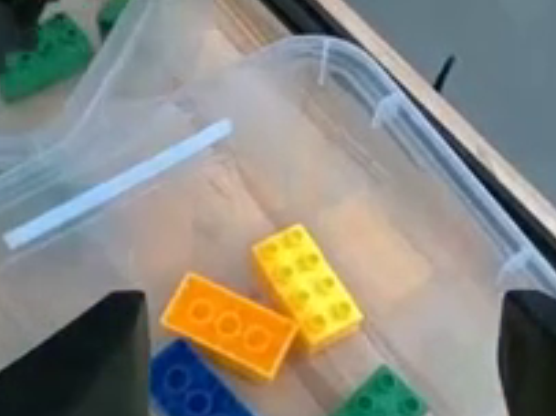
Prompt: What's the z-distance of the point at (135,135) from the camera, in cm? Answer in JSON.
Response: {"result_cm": 53.1}

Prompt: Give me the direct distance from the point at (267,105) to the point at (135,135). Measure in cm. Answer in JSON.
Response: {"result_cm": 8.5}

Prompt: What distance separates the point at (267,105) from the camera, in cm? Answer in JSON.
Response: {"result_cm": 55.7}

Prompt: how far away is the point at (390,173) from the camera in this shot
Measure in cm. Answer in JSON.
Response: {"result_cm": 53.6}

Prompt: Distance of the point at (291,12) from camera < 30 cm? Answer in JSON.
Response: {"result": false}

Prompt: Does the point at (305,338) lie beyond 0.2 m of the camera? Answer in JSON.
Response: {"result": true}

